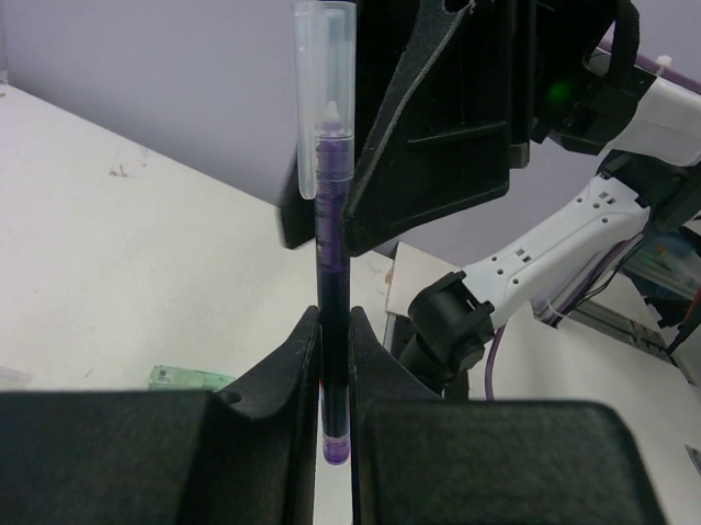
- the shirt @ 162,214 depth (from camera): Not in view.
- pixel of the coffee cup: No coffee cup visible.
